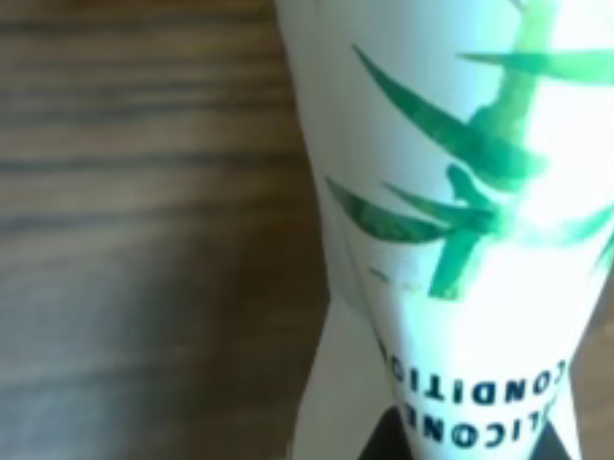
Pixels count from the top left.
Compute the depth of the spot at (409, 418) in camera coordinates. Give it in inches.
It's about 2.9 inches away.

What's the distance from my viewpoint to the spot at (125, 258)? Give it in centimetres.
It's roughly 16.1 centimetres from the lens.

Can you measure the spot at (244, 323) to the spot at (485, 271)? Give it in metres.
Roughly 0.107 metres.

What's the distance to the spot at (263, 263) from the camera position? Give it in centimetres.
I'd say 16.8 centimetres.

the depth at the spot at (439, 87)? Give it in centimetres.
About 6.4 centimetres from the camera.

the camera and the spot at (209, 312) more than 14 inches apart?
No

